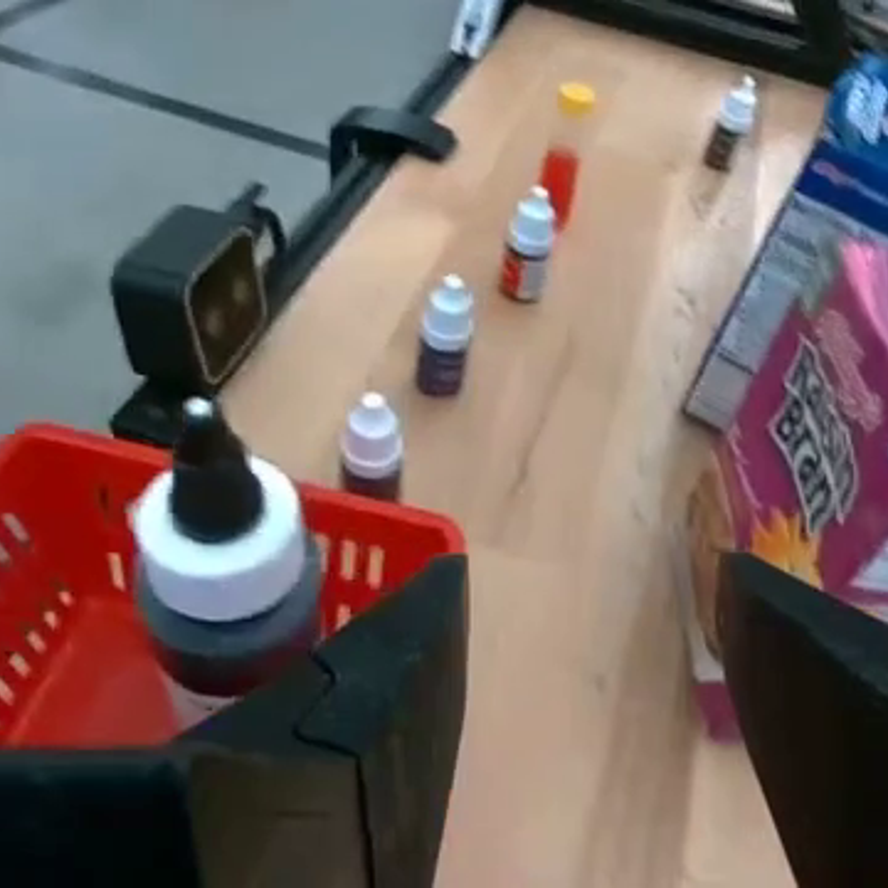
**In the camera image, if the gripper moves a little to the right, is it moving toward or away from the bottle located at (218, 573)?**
away from

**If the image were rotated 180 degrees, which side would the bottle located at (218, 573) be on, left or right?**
right

